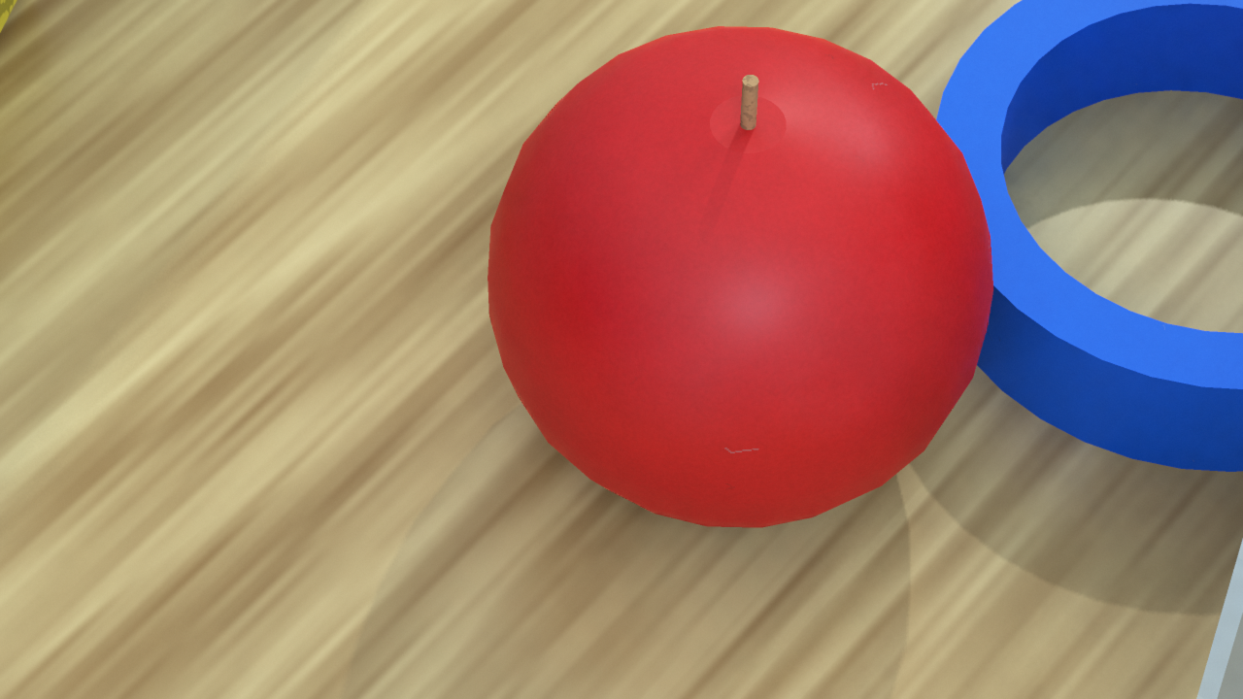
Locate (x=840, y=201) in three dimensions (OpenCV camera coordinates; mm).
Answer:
(34, -23, 502)

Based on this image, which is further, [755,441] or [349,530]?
[349,530]

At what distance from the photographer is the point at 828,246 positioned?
1.640 feet

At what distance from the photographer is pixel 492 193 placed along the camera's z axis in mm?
598

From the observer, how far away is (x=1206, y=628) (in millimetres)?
543

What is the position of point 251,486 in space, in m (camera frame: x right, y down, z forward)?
(-0.064, 0.024, 0.559)

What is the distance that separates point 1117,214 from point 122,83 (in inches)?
7.40

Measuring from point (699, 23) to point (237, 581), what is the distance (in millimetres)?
150

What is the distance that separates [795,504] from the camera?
1.711ft

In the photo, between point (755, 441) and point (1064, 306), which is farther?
point (1064, 306)

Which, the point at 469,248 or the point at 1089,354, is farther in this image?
the point at 469,248

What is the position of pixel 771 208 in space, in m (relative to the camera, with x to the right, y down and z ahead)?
(0.023, -0.022, 0.500)

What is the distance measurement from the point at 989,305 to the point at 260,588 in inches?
5.15

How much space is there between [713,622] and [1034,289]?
0.080 meters

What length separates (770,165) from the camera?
0.503 metres

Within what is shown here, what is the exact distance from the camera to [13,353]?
57.5 cm

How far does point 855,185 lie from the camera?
1.654 feet

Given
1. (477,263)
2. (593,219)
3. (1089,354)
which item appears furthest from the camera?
(477,263)

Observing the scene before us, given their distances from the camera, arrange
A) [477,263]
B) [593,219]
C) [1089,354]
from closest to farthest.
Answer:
[593,219], [1089,354], [477,263]

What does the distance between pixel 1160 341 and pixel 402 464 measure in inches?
5.18

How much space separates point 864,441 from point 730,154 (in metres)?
0.050

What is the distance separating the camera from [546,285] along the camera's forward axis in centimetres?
51.1

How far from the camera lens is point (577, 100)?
20.66 inches
